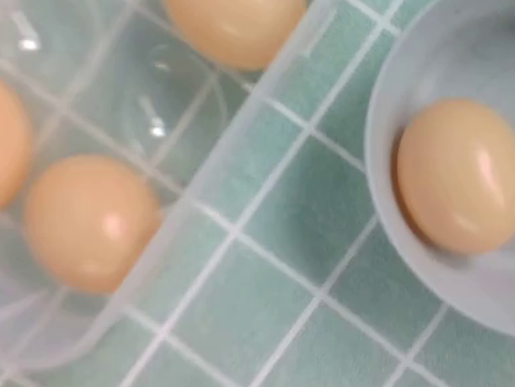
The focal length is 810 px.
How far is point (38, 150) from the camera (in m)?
0.299
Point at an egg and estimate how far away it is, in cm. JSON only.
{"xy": [463, 174], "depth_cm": 25.7}
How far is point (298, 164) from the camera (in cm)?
30.3
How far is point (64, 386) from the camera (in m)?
0.312
